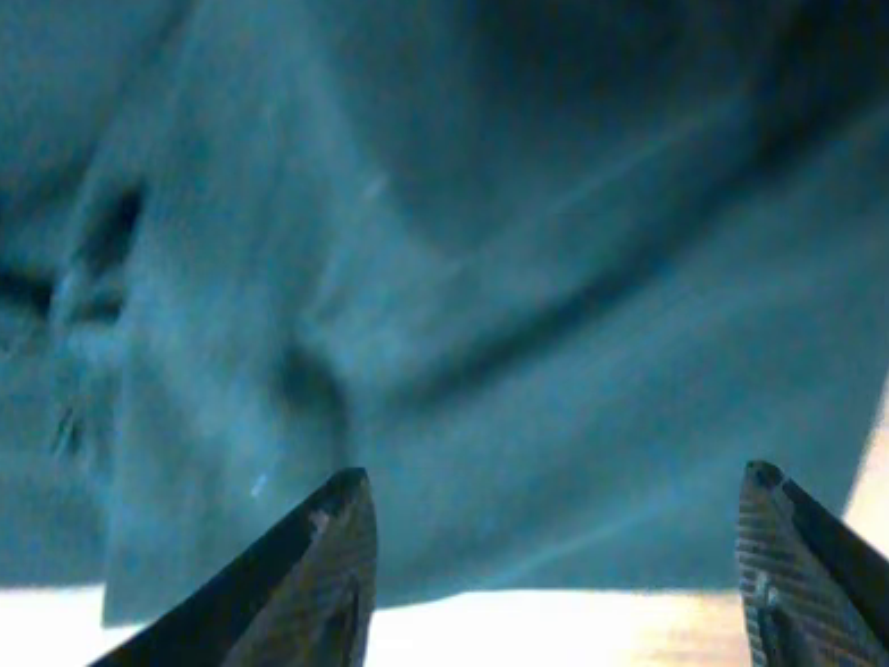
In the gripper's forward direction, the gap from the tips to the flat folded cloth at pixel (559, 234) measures 90 mm.
